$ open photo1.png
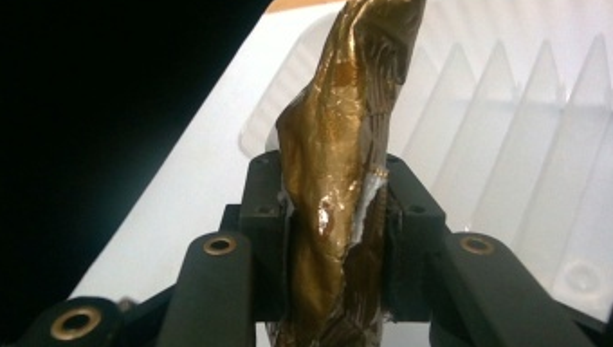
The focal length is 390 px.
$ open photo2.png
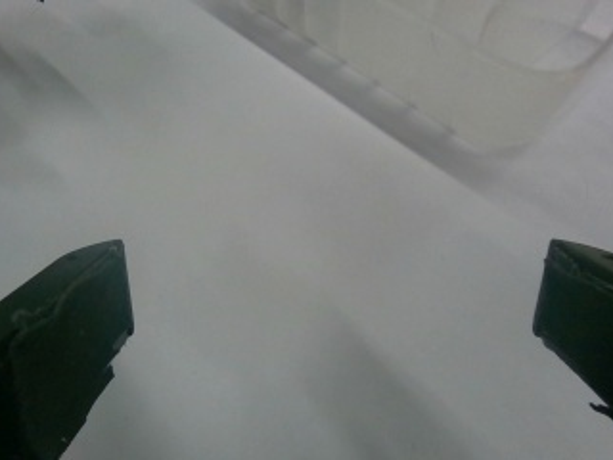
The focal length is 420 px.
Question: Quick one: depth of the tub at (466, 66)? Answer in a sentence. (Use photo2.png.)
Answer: The distance between the lens and the tub at (466, 66) is 17.0 cm.

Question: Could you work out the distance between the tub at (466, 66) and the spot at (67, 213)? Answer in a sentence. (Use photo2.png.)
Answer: The spot at (67, 213) lies at a distance from the tub at (466, 66) of about 18.4 cm.

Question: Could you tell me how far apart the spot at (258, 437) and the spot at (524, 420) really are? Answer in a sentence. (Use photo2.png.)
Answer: The distance from the spot at (258, 437) to the spot at (524, 420) is 9.0 cm.

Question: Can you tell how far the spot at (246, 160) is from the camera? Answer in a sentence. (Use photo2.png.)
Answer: Along the camera's viewing axis, the spot at (246, 160) is 20.3 cm out.

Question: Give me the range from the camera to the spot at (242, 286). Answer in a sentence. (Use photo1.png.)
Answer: The spot at (242, 286) sits 6.2 cm from the camera.

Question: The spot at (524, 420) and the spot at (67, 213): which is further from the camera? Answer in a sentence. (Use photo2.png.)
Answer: Between the spot at (524, 420) and the spot at (67, 213), the greater distance from the camera belongs to the spot at (67, 213).

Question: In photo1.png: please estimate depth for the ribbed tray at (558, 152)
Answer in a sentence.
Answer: The ribbed tray at (558, 152) lies at roughly 24.4 cm from the camera.

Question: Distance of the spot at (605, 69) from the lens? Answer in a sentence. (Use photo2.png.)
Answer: The picture puts the spot at (605, 69) at a depth of 23.5 cm.

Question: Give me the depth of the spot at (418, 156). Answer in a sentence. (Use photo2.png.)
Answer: The depth of the spot at (418, 156) is 20.4 cm.

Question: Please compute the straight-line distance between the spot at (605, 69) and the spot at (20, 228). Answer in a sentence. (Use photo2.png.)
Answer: As the crow flies, the spot at (605, 69) to the spot at (20, 228) is 31.3 cm.

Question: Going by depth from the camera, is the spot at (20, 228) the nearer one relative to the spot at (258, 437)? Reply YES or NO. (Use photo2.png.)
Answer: NO

